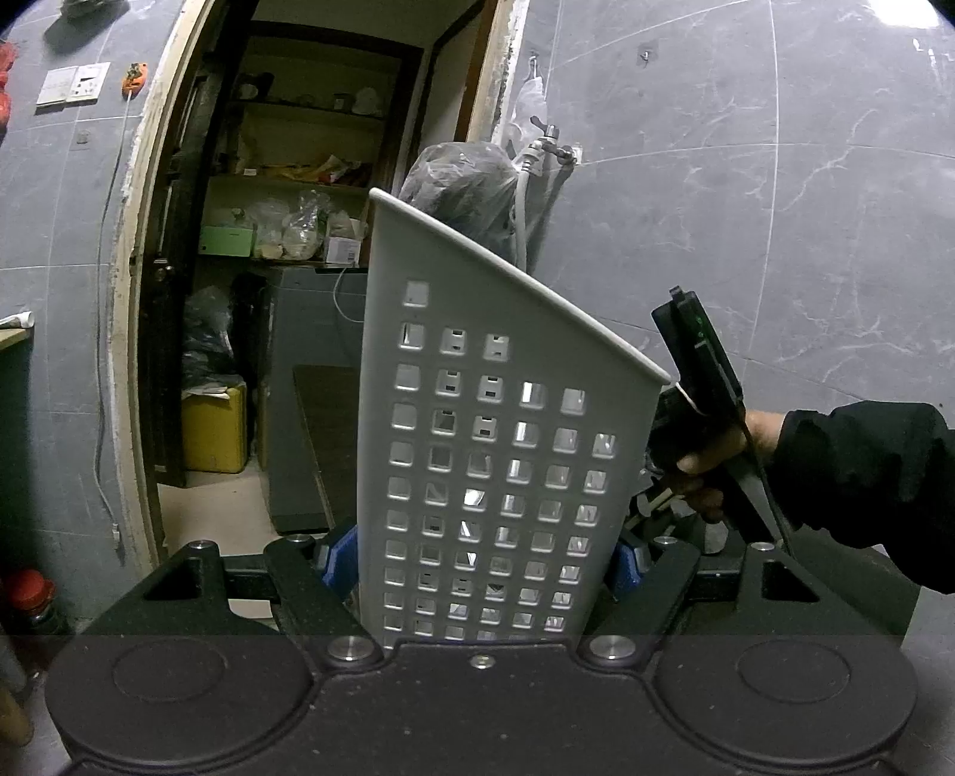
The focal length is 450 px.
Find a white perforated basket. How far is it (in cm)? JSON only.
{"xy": [505, 413], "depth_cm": 10.5}
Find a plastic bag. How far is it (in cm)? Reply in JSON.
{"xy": [270, 213], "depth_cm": 176.6}
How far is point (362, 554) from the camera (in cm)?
11.8
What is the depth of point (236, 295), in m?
1.673
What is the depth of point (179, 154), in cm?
110.2
